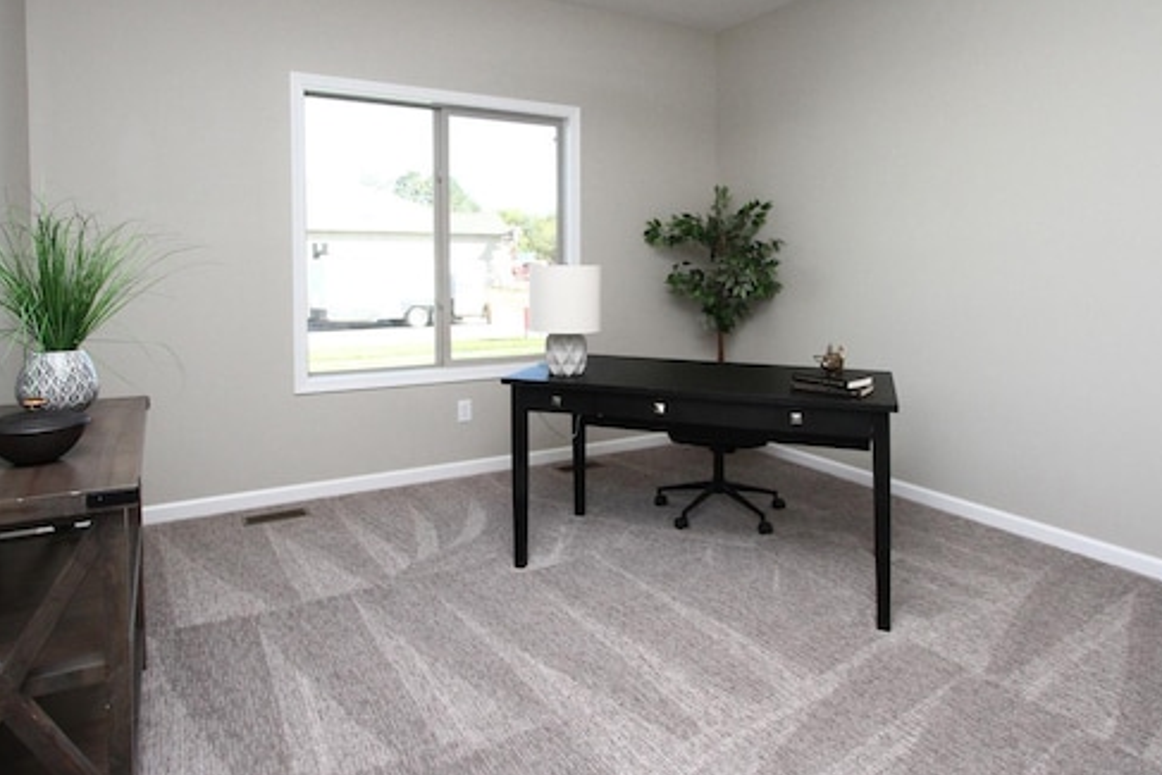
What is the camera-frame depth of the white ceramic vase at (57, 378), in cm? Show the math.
Edges: (15, 383), (100, 383)
Actual span across the line of sight: about 21.1 cm
Span in pixels = 100 - 15 = 85 px
Focal length: about 720 px
Distance = focal length * actual span / span in pixels = 720 * 21.1 / 85 = 178.7 cm
